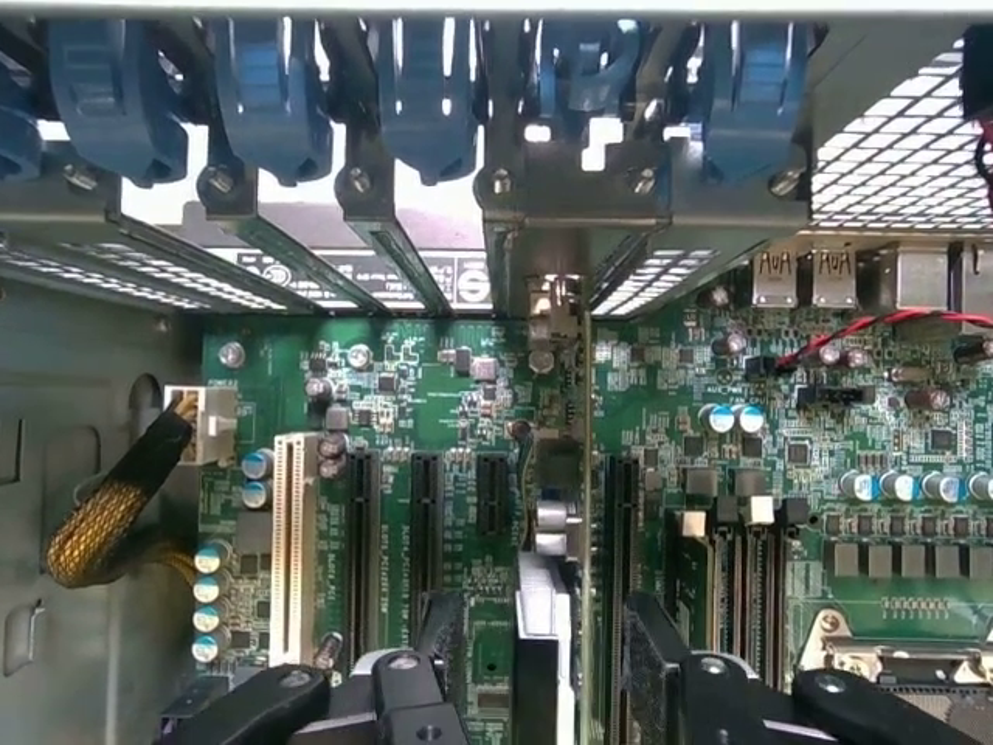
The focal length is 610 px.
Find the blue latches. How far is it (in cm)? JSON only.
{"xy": [419, 93], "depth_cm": 7.4}
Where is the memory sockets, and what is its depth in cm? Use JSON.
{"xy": [747, 573], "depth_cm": 19.1}
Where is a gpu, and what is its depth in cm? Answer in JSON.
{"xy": [540, 652], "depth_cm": 12.4}
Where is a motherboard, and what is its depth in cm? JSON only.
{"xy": [436, 404], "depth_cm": 19.9}
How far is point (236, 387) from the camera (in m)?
0.199
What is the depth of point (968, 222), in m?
0.155
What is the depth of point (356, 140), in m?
0.086
